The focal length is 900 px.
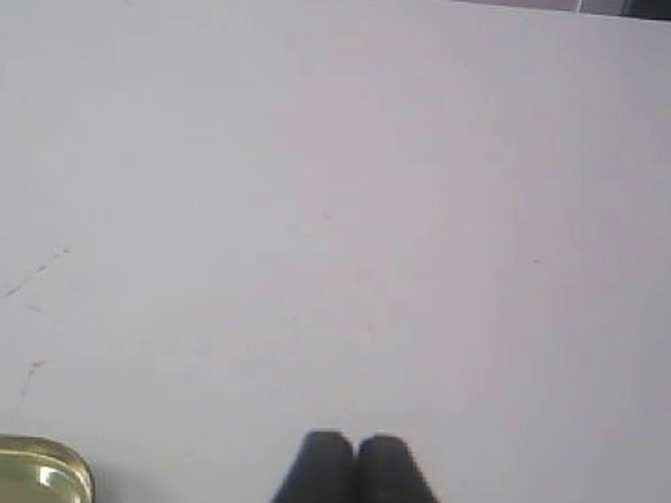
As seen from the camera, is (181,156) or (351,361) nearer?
(351,361)

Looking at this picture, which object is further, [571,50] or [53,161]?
[571,50]

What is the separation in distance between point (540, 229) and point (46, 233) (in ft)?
0.80

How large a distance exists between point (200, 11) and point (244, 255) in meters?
0.30

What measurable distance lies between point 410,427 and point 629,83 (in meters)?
0.38

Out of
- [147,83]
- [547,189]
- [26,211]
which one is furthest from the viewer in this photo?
[147,83]

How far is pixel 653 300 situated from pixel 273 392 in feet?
0.62

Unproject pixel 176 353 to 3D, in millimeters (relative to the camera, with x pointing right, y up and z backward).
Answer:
(-64, -41, -366)

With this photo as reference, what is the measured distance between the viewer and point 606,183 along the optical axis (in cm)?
50.6

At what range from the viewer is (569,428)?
349 mm

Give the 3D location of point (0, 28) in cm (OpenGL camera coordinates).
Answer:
(-22.1, 14.8, -60.7)

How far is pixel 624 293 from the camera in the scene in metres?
0.42

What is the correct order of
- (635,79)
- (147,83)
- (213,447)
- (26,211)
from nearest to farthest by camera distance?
(213,447)
(26,211)
(147,83)
(635,79)

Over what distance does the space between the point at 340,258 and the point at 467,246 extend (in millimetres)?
65

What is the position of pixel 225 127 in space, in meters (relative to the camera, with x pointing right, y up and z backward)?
(-0.063, 0.072, -0.522)

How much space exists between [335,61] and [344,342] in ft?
0.94

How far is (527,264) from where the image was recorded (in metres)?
0.44

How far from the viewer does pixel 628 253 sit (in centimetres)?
45.2

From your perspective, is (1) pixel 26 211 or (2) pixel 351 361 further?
(1) pixel 26 211

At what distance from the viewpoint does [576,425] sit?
0.35 meters

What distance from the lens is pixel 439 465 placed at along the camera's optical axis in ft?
1.08

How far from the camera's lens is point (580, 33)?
2.272 ft

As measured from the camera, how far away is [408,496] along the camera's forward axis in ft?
0.31
